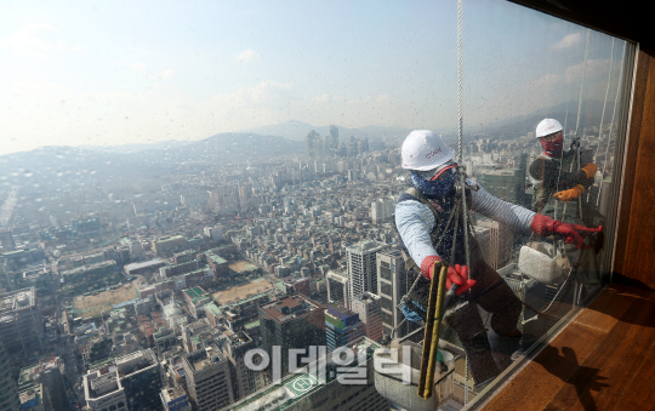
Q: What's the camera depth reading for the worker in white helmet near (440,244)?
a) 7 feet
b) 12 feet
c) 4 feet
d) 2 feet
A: a
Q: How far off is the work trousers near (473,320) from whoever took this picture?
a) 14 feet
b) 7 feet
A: b
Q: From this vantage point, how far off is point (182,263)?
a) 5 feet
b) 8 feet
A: b
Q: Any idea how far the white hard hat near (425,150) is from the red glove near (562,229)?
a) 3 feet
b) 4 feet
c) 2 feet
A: a
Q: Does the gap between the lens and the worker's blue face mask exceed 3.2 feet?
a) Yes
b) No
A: a
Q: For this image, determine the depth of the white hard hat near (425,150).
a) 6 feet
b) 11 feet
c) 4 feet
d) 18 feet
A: a
